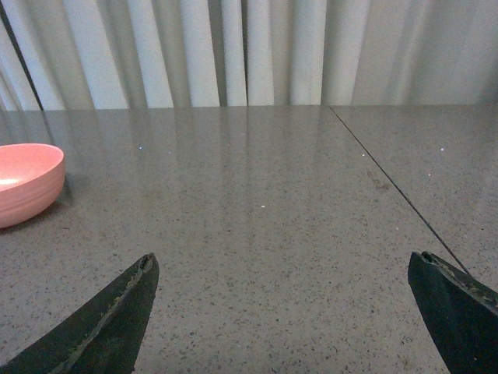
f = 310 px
Q: Please report the left/right offset of the bowl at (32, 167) from the gripper.
A: left: 27.9 centimetres
Q: would 40 centimetres of forward travel leave the gripper short of the bowl
A: no
